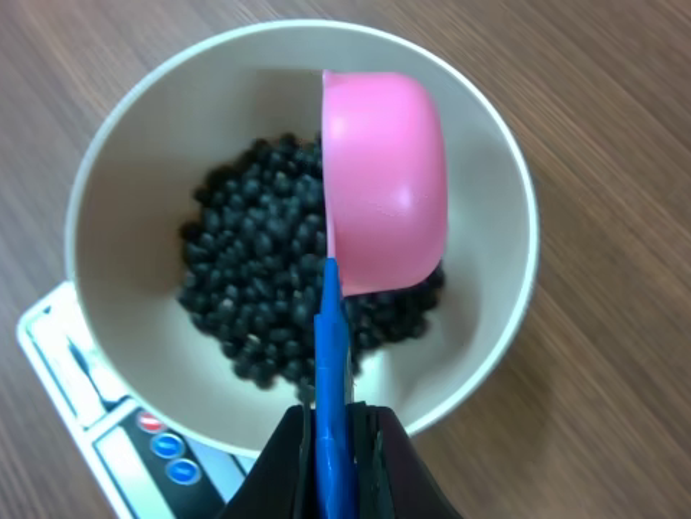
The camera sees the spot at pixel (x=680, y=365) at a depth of 25cm.
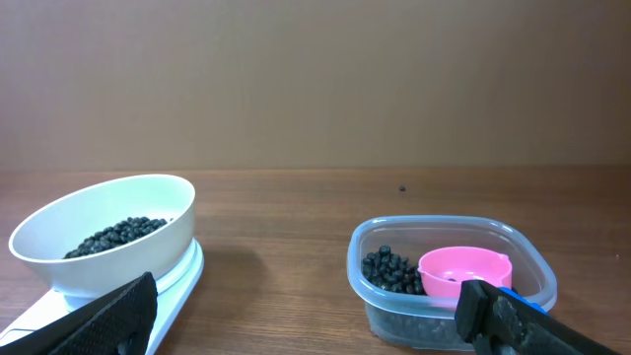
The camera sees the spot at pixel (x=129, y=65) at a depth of 60cm.
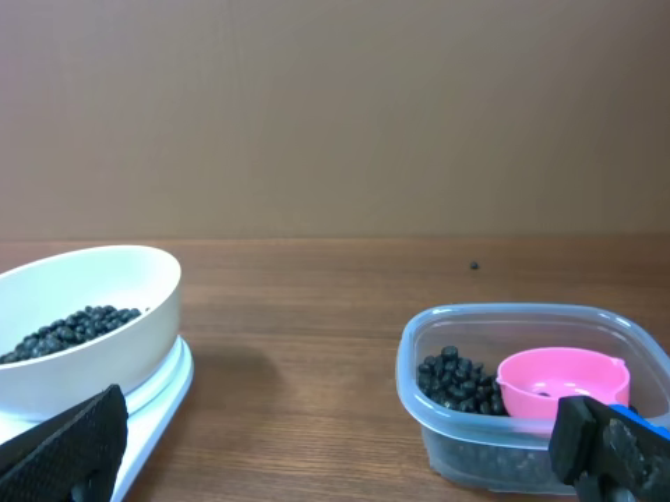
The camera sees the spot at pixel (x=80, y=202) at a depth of 69cm.
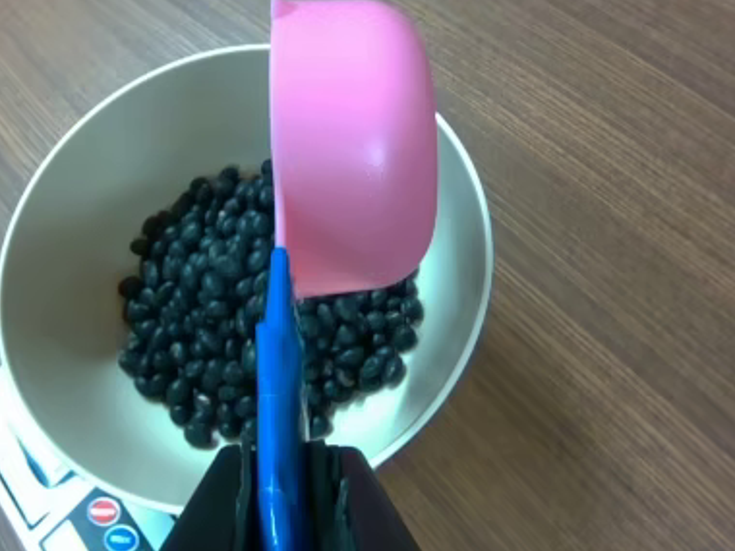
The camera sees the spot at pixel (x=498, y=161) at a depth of 32cm.
